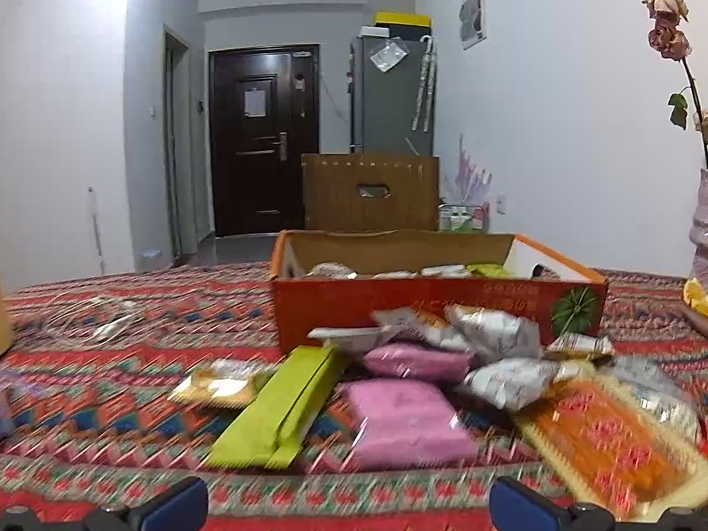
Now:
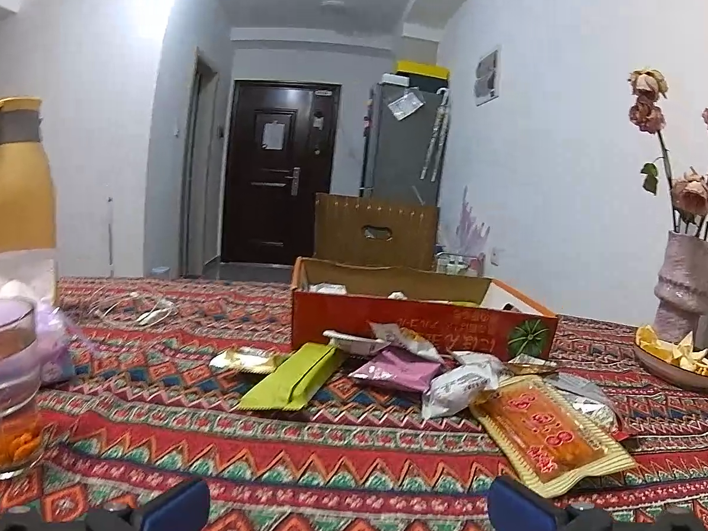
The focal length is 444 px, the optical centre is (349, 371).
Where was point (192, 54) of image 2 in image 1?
[159, 32]
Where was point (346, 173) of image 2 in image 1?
[334, 133]
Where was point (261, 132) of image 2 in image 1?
[242, 101]
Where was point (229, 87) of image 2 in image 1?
[203, 60]
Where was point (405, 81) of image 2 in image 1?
[386, 32]
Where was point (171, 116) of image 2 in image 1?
[144, 96]
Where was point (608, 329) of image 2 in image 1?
[643, 282]
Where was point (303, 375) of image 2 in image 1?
[293, 404]
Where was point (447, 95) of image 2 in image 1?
[431, 42]
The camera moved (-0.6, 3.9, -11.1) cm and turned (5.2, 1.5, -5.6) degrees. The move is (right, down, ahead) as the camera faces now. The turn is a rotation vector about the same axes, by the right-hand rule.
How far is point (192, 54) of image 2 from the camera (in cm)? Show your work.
Same point in image 1: (159, 32)
Lens distortion: too large to triangulate
Estimated depth: about 263.9 cm
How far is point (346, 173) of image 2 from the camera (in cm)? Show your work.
Same point in image 1: (334, 133)
Lens distortion: too large to triangulate
Estimated depth: about 455.0 cm
